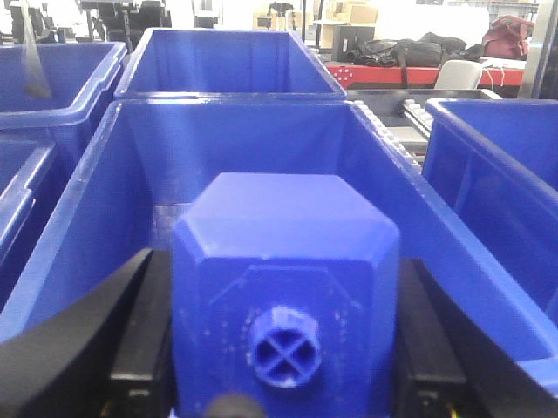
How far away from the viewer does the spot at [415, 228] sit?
~43.1 centimetres.
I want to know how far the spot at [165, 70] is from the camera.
~99.9 centimetres.
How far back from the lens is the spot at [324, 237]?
~7.8 centimetres.
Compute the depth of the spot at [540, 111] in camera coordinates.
~70.6 centimetres.
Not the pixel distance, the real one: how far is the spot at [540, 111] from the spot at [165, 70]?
~76.0 centimetres.
